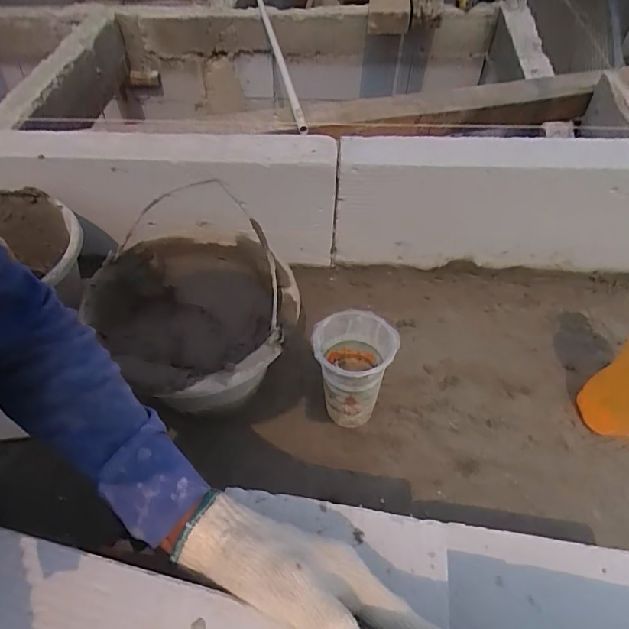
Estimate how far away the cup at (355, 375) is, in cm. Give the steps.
Edge pixels: (355, 309), (355, 428)
Physical span ≈ 15.0 cm
Span in pixels = 428 - 309 = 119 px
Focal length ≈ 480 px
Depth = focal length · physical span / span in pixels = 480 · 15.0 / 119 = 60.5 cm
